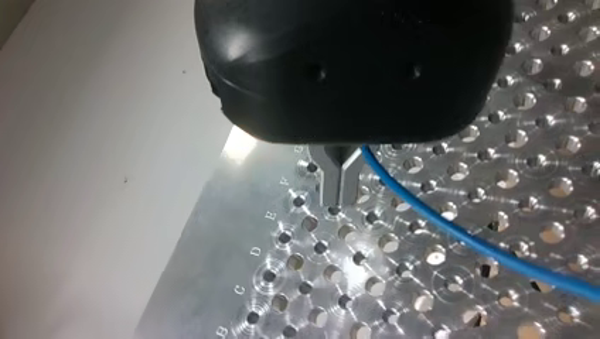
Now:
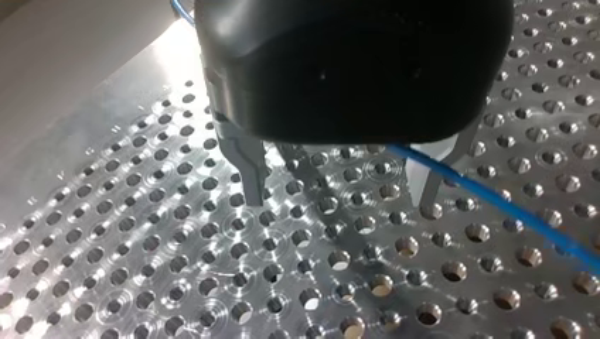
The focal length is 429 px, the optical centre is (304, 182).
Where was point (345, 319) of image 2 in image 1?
out of view
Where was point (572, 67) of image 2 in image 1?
out of view
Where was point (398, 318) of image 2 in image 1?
out of view
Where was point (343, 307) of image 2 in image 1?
out of view
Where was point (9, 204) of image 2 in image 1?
[245, 226]
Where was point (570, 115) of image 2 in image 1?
out of view
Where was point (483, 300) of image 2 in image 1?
out of view
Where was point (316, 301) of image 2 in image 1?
out of view
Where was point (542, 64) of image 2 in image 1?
out of view
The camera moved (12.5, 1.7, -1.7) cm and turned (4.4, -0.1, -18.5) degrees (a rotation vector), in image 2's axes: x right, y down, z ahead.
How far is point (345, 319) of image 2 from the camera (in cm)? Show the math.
Match in image 1: out of view, so can't triangulate
Depth ≈ 16.4 cm
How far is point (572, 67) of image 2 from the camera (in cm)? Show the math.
Match in image 1: out of view, so can't triangulate
Depth ≈ 21.5 cm
